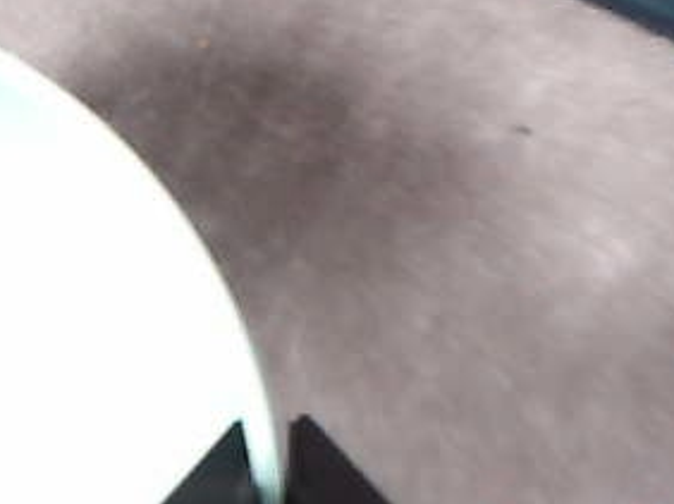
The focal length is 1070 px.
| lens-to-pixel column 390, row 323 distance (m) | 0.184 |
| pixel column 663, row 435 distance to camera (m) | 0.175 |
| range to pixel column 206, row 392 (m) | 0.149 |
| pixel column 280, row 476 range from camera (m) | 0.107 |
